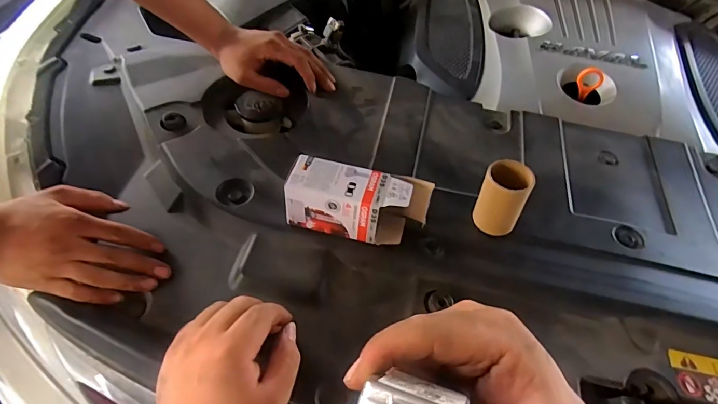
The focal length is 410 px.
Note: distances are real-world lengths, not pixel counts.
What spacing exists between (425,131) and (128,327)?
0.38 metres

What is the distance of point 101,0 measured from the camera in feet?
1.99

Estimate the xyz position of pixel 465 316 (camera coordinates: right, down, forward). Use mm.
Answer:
(50, 54, 193)

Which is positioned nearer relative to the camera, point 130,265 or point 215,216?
point 130,265

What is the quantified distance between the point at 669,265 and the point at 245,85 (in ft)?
1.68

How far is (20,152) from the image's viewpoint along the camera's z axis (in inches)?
17.70

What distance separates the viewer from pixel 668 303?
388 mm

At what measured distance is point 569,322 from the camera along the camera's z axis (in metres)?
0.38

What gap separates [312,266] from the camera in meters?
0.40

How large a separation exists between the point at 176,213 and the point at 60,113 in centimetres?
20.1

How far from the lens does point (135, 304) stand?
0.38 metres

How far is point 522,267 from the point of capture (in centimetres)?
40.0

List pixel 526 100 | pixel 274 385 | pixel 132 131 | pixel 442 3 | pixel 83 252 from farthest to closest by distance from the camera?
1. pixel 442 3
2. pixel 526 100
3. pixel 132 131
4. pixel 83 252
5. pixel 274 385

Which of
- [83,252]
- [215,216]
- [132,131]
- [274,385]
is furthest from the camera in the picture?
[132,131]

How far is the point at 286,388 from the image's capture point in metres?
0.30

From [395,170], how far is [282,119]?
165 mm

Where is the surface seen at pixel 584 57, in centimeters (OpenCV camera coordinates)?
(35.5, -22.6, 64.5)

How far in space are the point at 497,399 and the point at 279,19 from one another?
1.995 ft

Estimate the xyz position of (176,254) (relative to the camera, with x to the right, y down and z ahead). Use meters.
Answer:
(-0.183, 0.053, 0.412)

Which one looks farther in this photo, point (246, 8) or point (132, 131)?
point (246, 8)

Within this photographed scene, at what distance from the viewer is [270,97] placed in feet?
1.74

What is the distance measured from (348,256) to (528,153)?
262mm

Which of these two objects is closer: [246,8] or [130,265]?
[130,265]
